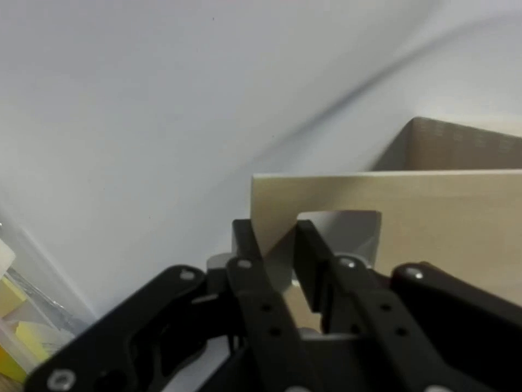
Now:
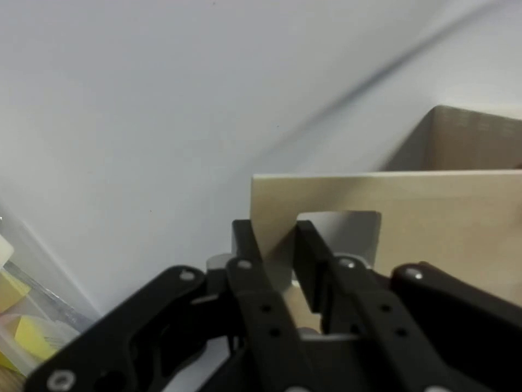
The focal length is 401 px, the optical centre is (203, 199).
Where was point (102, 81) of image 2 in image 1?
[104, 91]
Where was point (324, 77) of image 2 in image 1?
[317, 90]
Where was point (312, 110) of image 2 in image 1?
[305, 121]
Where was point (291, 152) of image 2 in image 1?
[285, 160]
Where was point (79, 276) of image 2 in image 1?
[77, 282]
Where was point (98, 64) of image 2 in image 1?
[100, 74]
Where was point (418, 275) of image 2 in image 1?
on the gripper
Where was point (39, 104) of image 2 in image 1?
[41, 113]
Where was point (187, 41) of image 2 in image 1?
[187, 54]
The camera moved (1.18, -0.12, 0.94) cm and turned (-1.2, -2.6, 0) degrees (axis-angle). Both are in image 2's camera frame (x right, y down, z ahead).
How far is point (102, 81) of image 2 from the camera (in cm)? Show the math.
Same point in image 1: (104, 91)
Lens distortion: small
With the camera's turn undone = (104, 91) rotated by (1.2, 2.6, 0) degrees = (123, 83)
Shift in x = 123 - 102 = 21 px
Pixels from centre = 123 - 203 = -80 px
Depth = (focal length · move right - pixels from centre · move ahead) / shift = (401 · 1.18 - (-80) · 0.94) / 21 = (473.18 - (-75.2)) / 21 = 548.38 / 21 = 26.1 cm
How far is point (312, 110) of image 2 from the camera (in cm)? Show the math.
Same point in image 1: (305, 121)
Lens distortion: small
With the camera's turn undone = (305, 121) rotated by (1.2, 2.6, 0) degrees = (325, 111)
Shift in x = 325 - 312 = 13 px
Pixels from centre = 325 - 203 = 122 px
Depth = (focal length · move right - pixels from centre · move ahead) / shift = (401 · 1.18 - 122 · 0.94) / 13 = (473.18 - 114.68) / 13 = 358.5 / 13 = 27.6 cm
